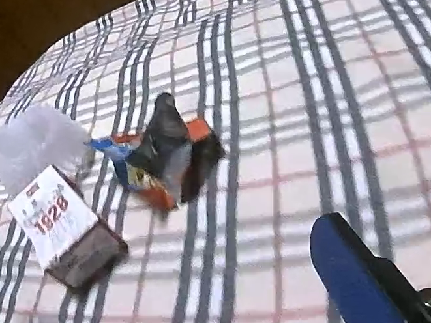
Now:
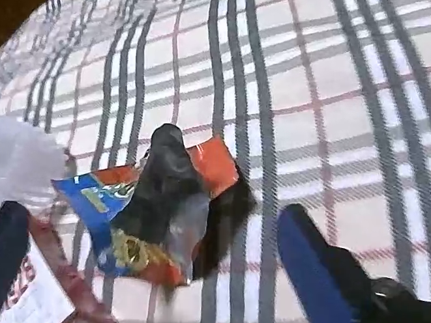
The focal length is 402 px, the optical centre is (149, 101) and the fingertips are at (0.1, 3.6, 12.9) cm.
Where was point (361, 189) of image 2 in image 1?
[295, 137]
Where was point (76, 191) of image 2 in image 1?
[101, 144]
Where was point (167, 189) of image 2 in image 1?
[164, 148]
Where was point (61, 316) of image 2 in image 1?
[87, 226]
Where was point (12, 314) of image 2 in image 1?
[46, 234]
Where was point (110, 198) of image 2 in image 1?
[125, 146]
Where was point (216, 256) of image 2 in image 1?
[197, 187]
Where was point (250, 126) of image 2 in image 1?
[222, 107]
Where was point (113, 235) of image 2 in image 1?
[127, 166]
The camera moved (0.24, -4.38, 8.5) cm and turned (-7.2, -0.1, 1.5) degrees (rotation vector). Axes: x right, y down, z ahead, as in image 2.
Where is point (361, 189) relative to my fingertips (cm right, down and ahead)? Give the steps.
Same point in image 1: (295, 137)
Lens distortion: too large to triangulate
Depth ≈ 14.0 cm
Right of the camera ≈ 8.4 cm
Down from the camera ≈ 3.5 cm
Offset = (right, down, depth) − fingertips = (8.4, 3.5, 14.0) − (0.1, 3.6, 12.9) = (8.3, -0.1, 1.1) cm
If I closed now, would that point be between the fingertips? no
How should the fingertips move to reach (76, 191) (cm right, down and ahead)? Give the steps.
Same point in image 1: (101, 144)
Lens distortion: small
Without the rotation = (101, 144) rotated by (7.2, 0.1, -1.5) degrees = (102, 95)
Parallax in y = 95 − 191 = -96 px
Pixels from centre = 95 − 101 = -6 px
Depth = (focal length × move down − pixels from centre × move ahead) / parallax = (402 × (-4.38) − (-6) × 8.5) / (-96) = (-1760.76 − (-51)) / (-96) = -1709.76 / (-96) = 17.8 cm
Right of the camera = (x − centre x) × depth / focal length = (76 − 149) × 17.8 / 402 = -3.2 cm
Down from the camera = (y − centre y) × depth / focal length = (191 − 101) × 17.8 / 402 = 4.0 cm
Offset = (right, down, depth) − fingertips = (-3.2, 4.0, 17.8) − (0.1, 3.6, 12.9) = (-3.3, 0.4, 4.9) cm
If I closed now, would that point be between the fingertips? no
